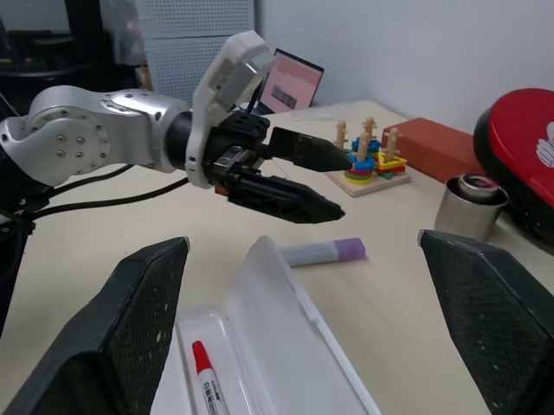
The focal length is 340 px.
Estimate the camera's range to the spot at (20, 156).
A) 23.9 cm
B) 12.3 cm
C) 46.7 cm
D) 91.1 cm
A)
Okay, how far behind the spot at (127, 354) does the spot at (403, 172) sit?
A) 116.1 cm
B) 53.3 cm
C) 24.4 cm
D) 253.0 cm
B)
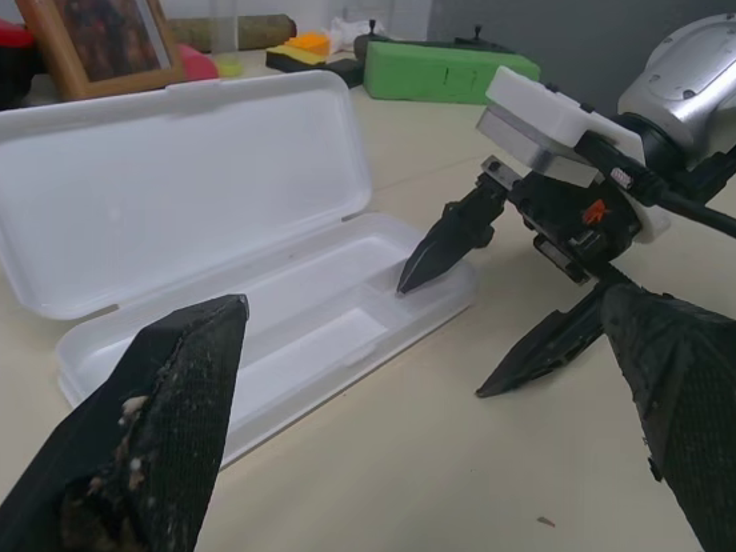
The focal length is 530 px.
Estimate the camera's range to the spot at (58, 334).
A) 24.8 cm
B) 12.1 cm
A)
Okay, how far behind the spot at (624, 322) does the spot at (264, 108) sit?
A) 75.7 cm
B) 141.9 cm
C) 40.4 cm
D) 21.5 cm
D)
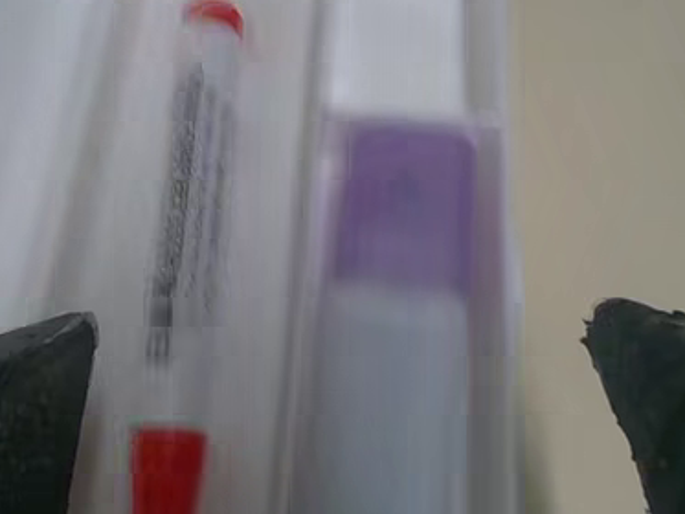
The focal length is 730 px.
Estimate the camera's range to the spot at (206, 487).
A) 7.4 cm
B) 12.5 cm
B)
